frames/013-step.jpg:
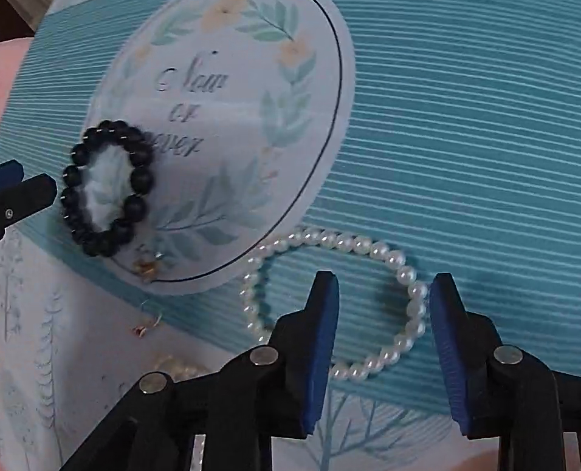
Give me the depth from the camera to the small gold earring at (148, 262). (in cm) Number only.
19
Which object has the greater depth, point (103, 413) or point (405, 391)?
point (103, 413)
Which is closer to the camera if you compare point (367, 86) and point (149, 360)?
point (367, 86)
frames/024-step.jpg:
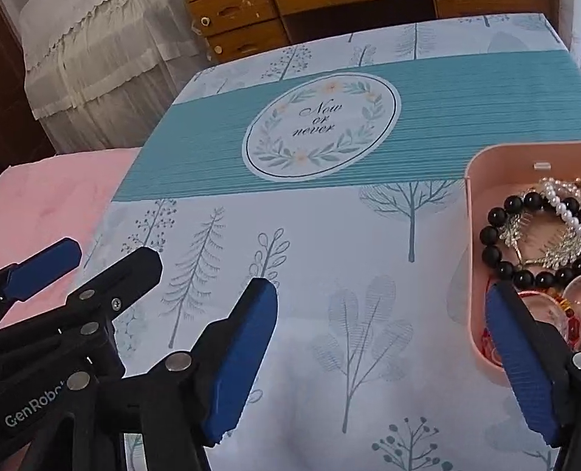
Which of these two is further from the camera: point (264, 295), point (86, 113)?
point (86, 113)
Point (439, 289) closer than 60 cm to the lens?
yep
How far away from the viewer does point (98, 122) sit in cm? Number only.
168
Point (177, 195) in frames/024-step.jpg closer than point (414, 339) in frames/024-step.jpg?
nope
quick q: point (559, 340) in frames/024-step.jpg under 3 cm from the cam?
nope
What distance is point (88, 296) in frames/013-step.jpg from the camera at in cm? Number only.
21
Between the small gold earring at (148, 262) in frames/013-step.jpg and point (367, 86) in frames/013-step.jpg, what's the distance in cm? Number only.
14
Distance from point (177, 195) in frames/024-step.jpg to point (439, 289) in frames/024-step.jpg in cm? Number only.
34
